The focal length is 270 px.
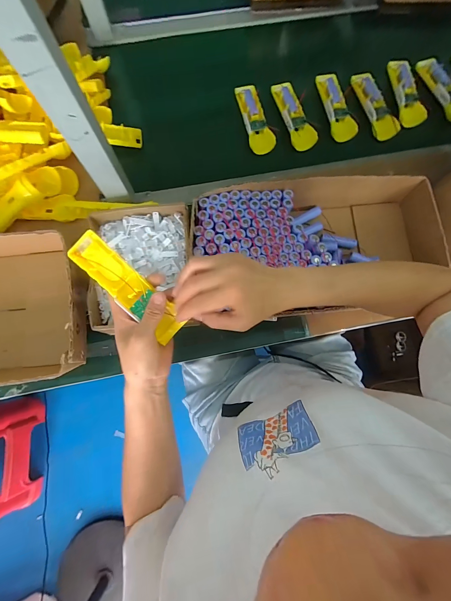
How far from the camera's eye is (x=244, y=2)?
63.3 centimetres

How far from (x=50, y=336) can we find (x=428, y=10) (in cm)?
106.6

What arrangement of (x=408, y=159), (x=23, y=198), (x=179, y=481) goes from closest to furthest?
(x=179, y=481), (x=23, y=198), (x=408, y=159)

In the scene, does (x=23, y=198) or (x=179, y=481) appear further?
(x=23, y=198)

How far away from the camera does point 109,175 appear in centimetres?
42.2

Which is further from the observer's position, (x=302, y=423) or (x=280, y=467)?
(x=302, y=423)

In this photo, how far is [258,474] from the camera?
0.268m

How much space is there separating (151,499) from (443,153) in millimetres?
813

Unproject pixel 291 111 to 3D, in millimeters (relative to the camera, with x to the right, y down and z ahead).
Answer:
(135, -382, 555)

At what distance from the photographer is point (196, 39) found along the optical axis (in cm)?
63.8

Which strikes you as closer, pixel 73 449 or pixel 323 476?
pixel 323 476

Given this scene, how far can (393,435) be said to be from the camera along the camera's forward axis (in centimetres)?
23.5

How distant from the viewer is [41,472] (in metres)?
1.060

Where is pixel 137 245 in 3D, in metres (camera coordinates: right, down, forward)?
(-0.153, -0.095, 0.479)

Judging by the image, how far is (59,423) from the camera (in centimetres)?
111.7

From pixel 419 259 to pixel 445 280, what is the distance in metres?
0.239

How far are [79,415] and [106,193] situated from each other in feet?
3.505

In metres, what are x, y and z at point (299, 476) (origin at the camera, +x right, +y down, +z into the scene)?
(0.067, 0.158, 0.246)

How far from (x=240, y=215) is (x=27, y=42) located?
30.8 centimetres

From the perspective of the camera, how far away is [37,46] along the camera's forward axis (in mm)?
255

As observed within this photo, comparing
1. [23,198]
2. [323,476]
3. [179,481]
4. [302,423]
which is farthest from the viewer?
[23,198]

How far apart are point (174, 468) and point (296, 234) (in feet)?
1.322

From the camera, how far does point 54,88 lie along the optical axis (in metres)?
0.293
